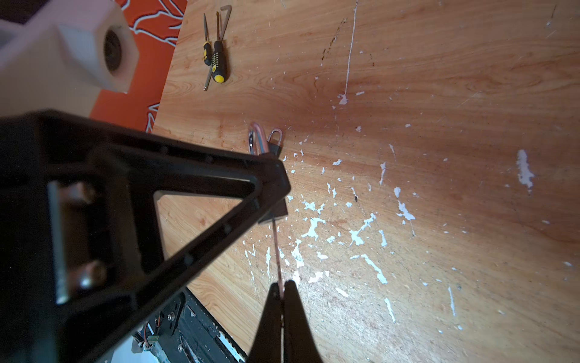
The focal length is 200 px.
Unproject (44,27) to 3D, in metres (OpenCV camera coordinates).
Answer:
(-0.094, -0.054, 0.080)

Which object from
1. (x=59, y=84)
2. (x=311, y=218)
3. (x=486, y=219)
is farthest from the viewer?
(x=311, y=218)

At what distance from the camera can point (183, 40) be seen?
57.2 centimetres

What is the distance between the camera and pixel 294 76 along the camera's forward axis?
0.32 meters

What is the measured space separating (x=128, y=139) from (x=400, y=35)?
0.943ft

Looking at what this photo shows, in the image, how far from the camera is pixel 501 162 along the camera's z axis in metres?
0.17

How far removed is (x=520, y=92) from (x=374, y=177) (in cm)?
13.1

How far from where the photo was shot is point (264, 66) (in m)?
0.36

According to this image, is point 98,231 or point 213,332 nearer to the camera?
point 98,231

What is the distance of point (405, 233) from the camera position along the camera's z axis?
20.0cm

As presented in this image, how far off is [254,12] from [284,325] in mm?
488

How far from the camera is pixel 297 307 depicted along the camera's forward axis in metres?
0.07

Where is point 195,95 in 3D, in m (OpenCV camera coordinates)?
(-0.211, -0.178, 0.485)

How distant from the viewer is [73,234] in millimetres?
54

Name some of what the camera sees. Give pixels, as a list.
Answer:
- thin silver key [276,247]

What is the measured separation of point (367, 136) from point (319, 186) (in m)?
0.08

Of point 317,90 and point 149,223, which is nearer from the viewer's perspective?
point 149,223

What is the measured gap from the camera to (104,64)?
0.311 feet
